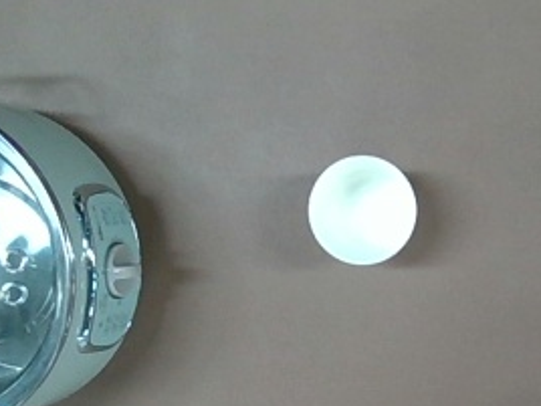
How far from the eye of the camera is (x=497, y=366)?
0.614 metres

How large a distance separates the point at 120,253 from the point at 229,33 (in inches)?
7.91

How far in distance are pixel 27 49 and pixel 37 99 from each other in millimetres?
41

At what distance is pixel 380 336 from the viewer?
2.083 ft

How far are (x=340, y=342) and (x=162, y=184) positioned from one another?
0.195 m

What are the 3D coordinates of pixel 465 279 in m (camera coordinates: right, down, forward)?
(0.158, 0.061, 0.621)

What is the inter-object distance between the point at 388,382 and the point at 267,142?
22.0 centimetres

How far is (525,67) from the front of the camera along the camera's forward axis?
2.012ft

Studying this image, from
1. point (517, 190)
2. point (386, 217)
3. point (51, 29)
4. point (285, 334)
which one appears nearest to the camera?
point (386, 217)

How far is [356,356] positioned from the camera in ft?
2.097

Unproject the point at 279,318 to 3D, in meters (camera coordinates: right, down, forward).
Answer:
(0.008, 0.096, 0.653)

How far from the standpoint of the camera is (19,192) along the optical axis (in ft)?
1.980

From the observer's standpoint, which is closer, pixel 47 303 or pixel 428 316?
pixel 47 303

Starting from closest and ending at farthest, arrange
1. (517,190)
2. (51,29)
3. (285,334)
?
(517,190) < (285,334) < (51,29)

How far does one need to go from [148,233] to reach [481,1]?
32.8 cm

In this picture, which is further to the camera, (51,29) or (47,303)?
(51,29)

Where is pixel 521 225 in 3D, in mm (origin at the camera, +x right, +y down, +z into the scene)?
(201, 17, 612)

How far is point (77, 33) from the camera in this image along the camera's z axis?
2.265 ft

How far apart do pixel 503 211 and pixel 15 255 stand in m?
0.372

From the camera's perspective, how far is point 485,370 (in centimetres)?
61.6

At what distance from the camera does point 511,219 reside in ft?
2.013

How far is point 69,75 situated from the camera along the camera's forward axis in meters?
0.692

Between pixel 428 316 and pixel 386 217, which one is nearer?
pixel 386 217
